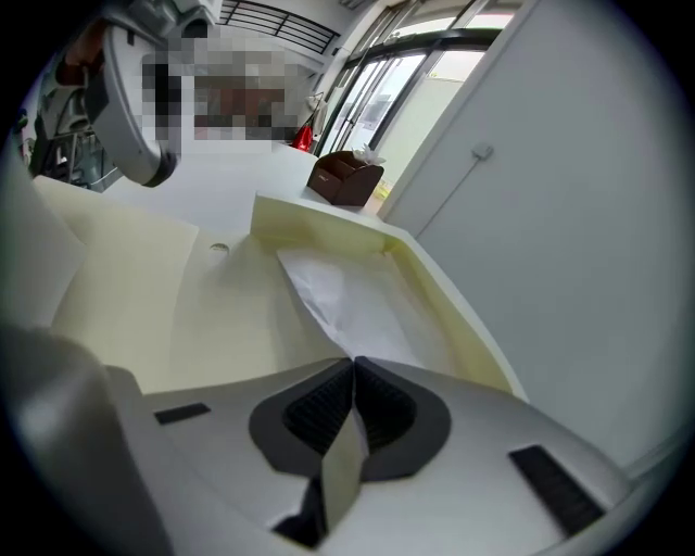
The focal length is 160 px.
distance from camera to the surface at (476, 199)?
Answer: approximately 63.6 centimeters
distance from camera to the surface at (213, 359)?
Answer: approximately 8.3 centimeters
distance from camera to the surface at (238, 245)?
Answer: approximately 15.5 centimeters
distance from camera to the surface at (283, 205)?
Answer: approximately 14.5 centimeters
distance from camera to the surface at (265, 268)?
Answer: approximately 15.4 centimeters
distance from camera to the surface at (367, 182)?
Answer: approximately 38.5 centimeters
